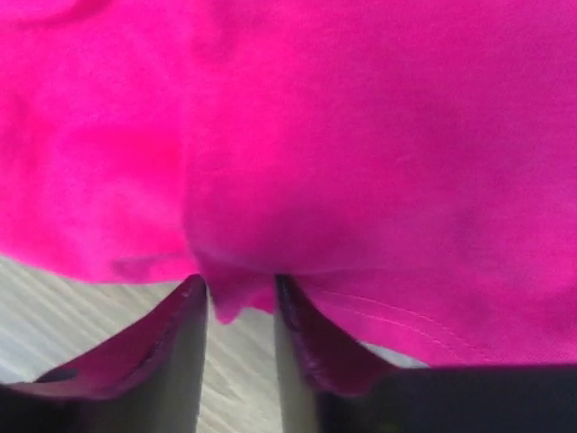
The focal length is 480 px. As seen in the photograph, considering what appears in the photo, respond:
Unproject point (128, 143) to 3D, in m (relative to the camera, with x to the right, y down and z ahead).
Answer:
(-0.045, -0.020, 0.133)

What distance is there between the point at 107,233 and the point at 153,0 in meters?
0.066

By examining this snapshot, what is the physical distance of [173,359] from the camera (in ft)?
0.287

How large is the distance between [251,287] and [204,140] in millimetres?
51

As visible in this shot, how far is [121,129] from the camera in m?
0.133

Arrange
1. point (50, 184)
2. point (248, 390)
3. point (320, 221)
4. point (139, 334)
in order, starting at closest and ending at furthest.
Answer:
point (139, 334) → point (320, 221) → point (50, 184) → point (248, 390)

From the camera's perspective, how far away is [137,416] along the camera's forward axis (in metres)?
0.062

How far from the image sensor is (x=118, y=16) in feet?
0.387

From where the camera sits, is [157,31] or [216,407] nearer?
[157,31]

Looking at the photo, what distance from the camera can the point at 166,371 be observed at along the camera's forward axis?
0.267 ft

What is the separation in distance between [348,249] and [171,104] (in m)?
0.060

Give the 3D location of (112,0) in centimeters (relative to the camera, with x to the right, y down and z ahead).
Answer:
(-4.3, -5.3, 11.6)

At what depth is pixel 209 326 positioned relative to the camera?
6.88 inches

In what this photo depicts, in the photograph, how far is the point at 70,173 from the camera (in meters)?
0.136

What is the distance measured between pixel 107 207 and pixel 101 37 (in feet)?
0.152

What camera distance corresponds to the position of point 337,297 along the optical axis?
5.79 inches

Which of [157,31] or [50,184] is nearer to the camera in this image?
[157,31]

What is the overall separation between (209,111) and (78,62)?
0.046 metres

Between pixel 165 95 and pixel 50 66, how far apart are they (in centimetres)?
3.2

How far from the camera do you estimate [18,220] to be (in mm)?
144

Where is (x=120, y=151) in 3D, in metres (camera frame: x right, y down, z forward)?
(-0.047, -0.018, 0.132)

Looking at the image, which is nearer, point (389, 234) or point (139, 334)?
point (139, 334)

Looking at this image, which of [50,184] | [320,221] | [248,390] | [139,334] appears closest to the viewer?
[139,334]
